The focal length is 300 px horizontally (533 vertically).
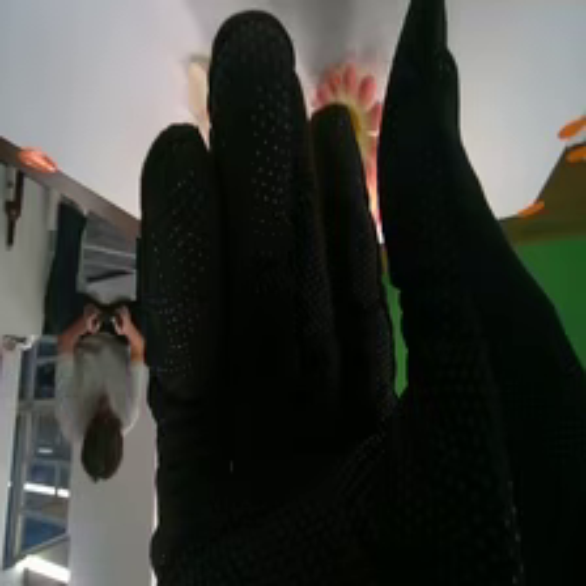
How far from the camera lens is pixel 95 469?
1606 mm

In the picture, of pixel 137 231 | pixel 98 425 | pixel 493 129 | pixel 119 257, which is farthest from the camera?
pixel 119 257

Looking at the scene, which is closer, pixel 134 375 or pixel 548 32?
pixel 548 32

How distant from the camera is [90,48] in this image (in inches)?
4.92

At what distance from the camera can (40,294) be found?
1663 mm

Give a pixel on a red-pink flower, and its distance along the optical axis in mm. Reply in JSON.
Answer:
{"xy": [346, 82], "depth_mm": 136}

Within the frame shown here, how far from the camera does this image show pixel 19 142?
168 millimetres

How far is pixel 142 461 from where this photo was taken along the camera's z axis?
264.4 cm

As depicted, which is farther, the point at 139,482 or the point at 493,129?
the point at 139,482

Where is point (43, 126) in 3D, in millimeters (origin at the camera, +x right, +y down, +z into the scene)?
(-137, -50, 159)

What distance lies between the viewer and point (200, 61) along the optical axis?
13.0cm

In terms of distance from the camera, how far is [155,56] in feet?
0.42

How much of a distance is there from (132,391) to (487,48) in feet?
6.94

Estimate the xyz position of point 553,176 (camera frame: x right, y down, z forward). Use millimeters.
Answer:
(180, -45, 205)

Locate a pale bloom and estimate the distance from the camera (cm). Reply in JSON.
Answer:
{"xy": [197, 92], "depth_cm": 13.8}

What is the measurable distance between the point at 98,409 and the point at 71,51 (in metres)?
1.98

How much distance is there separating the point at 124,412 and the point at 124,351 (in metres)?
0.21

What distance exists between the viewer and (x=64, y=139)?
0.17 meters

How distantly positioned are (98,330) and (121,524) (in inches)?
54.24
